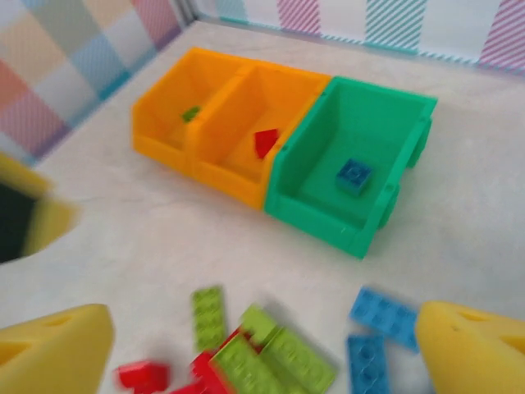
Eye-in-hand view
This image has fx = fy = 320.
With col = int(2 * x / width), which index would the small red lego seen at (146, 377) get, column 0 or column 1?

column 0

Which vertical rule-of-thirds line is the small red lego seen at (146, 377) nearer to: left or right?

left

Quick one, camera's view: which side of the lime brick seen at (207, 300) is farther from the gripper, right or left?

left

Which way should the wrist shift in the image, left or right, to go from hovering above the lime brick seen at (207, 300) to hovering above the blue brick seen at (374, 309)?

right

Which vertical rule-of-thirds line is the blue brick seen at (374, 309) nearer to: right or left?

right

